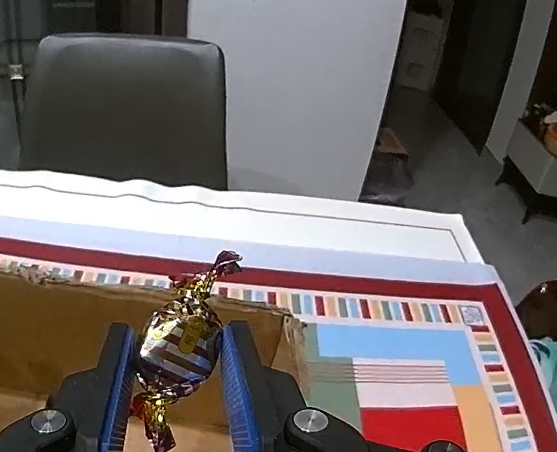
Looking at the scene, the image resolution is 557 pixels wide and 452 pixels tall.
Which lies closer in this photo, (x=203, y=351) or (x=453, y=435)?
(x=203, y=351)

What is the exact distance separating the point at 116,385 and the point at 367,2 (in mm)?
1236

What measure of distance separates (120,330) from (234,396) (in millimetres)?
34

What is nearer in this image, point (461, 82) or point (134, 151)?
point (134, 151)

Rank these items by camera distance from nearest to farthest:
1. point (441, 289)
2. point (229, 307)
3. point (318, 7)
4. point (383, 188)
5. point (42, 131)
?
point (229, 307) < point (441, 289) < point (42, 131) < point (318, 7) < point (383, 188)

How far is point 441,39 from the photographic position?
3.090 metres

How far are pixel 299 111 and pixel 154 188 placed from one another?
2.710ft

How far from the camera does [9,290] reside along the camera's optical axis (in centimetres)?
22.5

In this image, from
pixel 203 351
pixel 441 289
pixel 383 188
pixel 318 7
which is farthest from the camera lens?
pixel 383 188

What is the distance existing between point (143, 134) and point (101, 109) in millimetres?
91

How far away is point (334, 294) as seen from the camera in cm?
46.9

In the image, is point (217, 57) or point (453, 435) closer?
point (453, 435)

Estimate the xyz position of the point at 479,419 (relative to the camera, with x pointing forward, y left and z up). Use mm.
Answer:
(368, -195, -175)

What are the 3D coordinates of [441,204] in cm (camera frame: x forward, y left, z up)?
(207.9, -78.5, 9.3)

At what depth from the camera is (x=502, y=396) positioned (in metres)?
0.391

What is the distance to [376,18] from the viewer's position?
3.740ft

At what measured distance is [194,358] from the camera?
0.366 feet

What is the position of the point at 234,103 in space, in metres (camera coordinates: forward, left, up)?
(1.273, 0.118, 0.352)

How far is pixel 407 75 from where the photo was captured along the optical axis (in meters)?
3.270

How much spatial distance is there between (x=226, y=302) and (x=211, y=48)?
2.084 ft

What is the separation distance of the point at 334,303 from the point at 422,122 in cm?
266.6

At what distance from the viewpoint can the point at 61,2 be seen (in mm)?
1146

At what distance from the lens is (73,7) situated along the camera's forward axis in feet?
3.815
